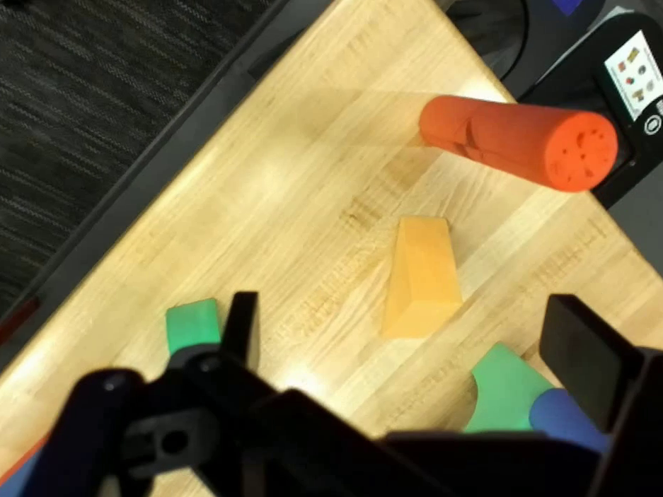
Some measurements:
Would the claim 'the red cylinder at x=513, y=142 sits to the left of the green half-round block at x=193, y=325 from the camera's view' be a mistake?
a: yes
b: no

a

Numbering the items starting from the image's right edge, which gets number 1, the red cylinder at x=513, y=142 or the green half-round block at x=193, y=325?
a: the green half-round block
b: the red cylinder

b

Trimming the image from the bottom edge upward, which of the red cylinder at x=513, y=142 or the blue cylinder at x=565, y=417 stays visible longer?
a: the blue cylinder
b: the red cylinder

b

Cropping away the half of the image with the blue cylinder at x=565, y=417, which half would be kept, right or left?
a: right
b: left

b

Is a left pan the correct fix for the green arch at x=505, y=389 being off-centre?
a: no
b: yes

a

If a printed copy of the photo were rotated by 180 degrees once, where would the blue cylinder at x=565, y=417 be, right or left?
a: left
b: right

a

